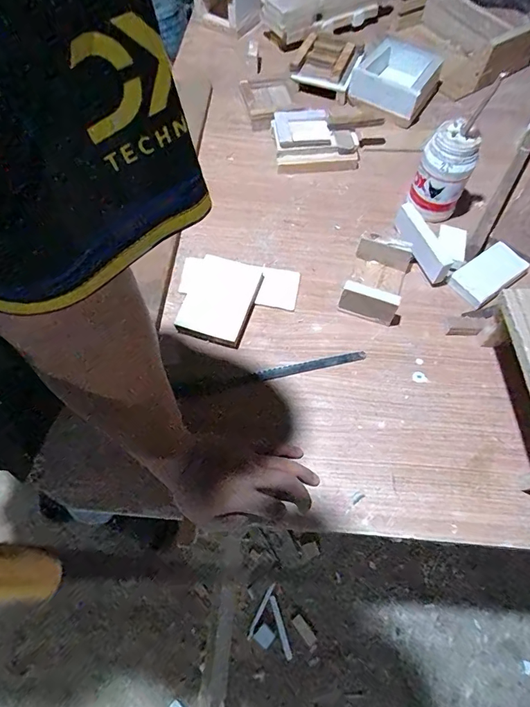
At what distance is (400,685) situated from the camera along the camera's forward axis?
0.97 meters

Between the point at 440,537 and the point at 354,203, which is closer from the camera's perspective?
the point at 440,537

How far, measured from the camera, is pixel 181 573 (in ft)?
3.64

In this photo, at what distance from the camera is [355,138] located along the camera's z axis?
708 mm

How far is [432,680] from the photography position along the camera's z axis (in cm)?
96.9

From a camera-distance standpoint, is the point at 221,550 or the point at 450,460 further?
the point at 221,550

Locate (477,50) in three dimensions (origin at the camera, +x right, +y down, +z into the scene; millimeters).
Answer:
(407, -578, 782)

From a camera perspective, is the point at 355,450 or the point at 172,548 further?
the point at 172,548

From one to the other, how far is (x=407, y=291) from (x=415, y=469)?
0.871ft

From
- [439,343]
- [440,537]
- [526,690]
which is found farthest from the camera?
[526,690]

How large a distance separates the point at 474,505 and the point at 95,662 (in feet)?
3.38

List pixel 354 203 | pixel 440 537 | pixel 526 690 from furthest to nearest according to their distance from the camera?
pixel 526 690, pixel 354 203, pixel 440 537

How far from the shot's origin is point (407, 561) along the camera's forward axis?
1.08 meters

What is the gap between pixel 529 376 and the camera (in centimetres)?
44.1

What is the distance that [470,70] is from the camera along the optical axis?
0.82 m

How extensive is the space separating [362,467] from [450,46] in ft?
2.99

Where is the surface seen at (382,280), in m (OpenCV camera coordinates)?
(0.178, -0.110, 0.625)

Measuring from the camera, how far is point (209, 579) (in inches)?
43.11

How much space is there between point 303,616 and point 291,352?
82.3cm

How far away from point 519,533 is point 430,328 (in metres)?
0.28

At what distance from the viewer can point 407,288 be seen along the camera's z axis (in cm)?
61.9

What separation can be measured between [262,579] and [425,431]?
77.8 cm

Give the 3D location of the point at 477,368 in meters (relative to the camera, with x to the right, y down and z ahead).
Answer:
(0.291, 0.020, 0.555)
